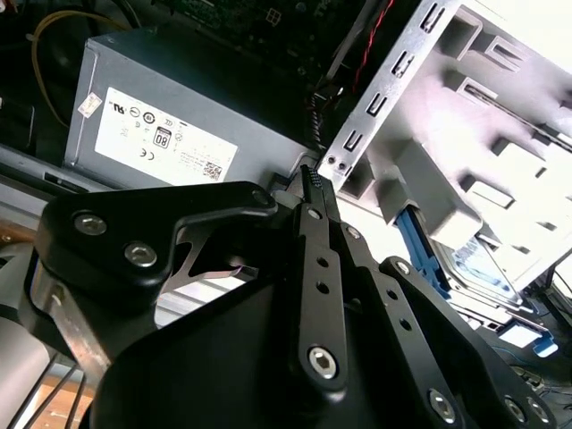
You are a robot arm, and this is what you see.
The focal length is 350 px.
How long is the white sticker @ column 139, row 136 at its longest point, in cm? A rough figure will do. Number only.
8
